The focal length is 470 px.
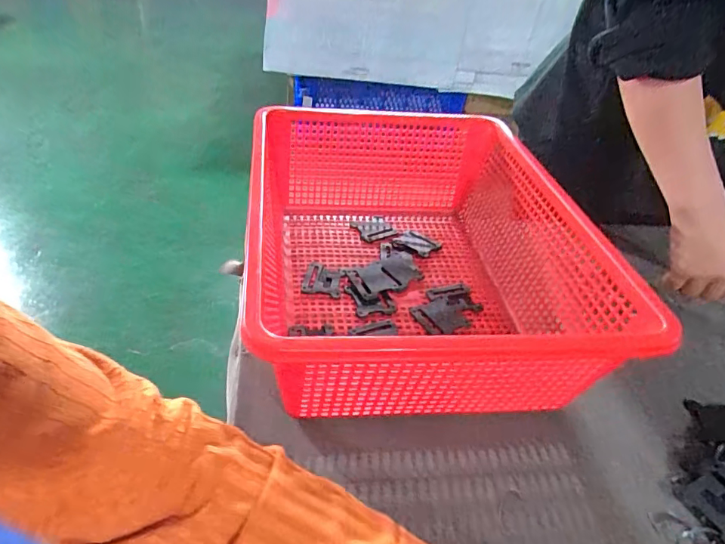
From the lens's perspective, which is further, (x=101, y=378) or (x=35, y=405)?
(x=101, y=378)

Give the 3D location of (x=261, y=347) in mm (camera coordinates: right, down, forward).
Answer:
(-61, 45, 280)

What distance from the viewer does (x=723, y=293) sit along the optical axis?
21.68 inches

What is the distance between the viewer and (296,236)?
578 mm

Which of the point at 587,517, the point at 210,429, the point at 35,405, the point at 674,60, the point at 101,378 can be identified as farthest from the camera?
the point at 674,60

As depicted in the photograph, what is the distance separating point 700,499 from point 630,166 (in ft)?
1.35

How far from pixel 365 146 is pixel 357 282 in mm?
182

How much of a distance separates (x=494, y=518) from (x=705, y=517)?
6.26 inches

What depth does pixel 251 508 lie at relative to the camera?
0.744 ft

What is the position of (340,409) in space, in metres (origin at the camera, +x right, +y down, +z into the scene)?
(-0.018, 0.109, 0.378)

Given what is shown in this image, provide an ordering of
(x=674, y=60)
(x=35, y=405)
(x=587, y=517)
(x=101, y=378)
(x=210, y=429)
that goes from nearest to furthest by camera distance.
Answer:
(x=35, y=405) → (x=101, y=378) → (x=210, y=429) → (x=587, y=517) → (x=674, y=60)

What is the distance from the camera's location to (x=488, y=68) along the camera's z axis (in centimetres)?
259.2

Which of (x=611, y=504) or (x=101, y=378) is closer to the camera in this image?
(x=101, y=378)

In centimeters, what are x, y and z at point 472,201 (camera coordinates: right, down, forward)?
(14.7, -9.6, 65.4)

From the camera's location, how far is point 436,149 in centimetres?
62.4

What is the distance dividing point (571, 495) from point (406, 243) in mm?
314

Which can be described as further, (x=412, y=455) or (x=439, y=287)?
(x=439, y=287)

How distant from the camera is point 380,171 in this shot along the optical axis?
0.63 metres

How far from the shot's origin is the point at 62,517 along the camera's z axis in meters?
0.20

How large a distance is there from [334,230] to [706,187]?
0.40m

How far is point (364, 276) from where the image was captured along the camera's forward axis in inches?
20.62

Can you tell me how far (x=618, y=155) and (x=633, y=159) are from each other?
18 mm

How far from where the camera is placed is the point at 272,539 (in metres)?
0.22
